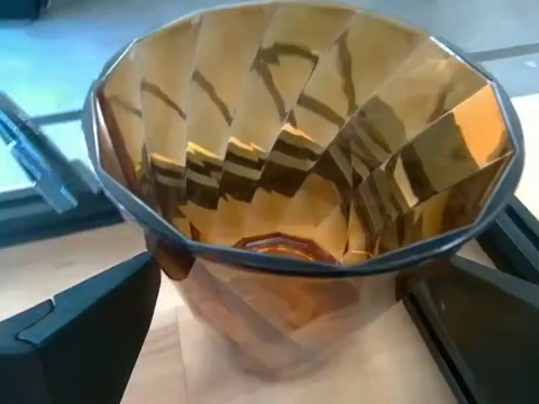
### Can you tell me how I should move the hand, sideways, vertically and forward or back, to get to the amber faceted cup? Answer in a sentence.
Travel 0.006 m to the right, 0.028 m up and 0.052 m forward.

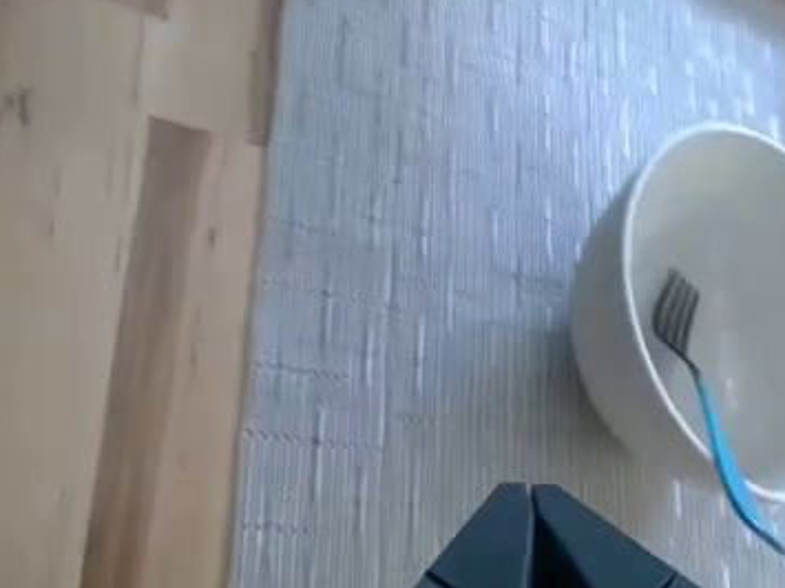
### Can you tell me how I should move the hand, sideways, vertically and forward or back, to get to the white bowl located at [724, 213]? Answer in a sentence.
Travel 0.105 m to the right, 0.017 m up and 0.236 m forward.

